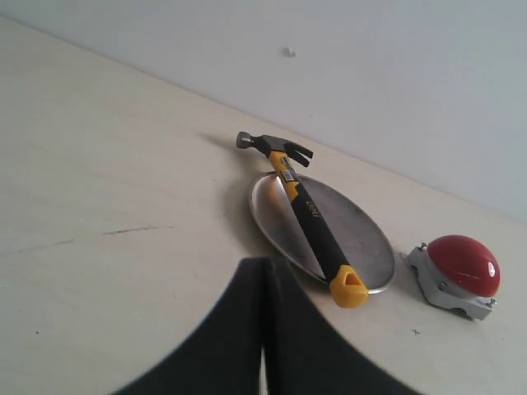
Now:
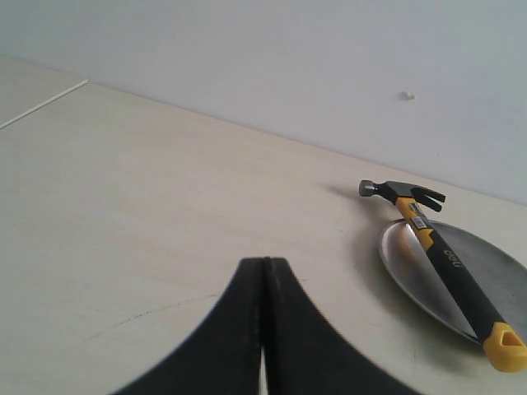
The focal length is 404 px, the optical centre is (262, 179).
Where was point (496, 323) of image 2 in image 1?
[341, 266]
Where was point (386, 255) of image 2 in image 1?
[255, 205]
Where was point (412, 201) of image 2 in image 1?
[284, 155]
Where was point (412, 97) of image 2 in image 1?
[294, 54]
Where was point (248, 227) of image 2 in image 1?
[114, 171]
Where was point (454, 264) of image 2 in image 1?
[314, 214]
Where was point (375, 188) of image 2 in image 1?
[252, 140]
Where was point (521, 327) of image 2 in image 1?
[362, 270]
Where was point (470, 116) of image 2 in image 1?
[342, 80]
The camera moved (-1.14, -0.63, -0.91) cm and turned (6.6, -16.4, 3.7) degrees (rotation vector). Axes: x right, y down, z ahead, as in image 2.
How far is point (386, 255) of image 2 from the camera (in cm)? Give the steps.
Match in image 1: (255, 205)
Lens distortion: small
Corrected for the turn = (255, 205) rotated by (-6.6, 16.4, -3.7) degrees = (378, 251)
Shift in x = 378 - 386 = -8 px, too small to triangulate
Depth: about 46.2 cm
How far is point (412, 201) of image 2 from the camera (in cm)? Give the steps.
Match in image 1: (284, 155)
Lens distortion: small
Corrected for the turn = (284, 155) rotated by (-6.6, 16.4, -3.7) degrees = (405, 196)
Shift in x = 405 - 412 = -7 px, too small to triangulate
Depth: about 53.5 cm
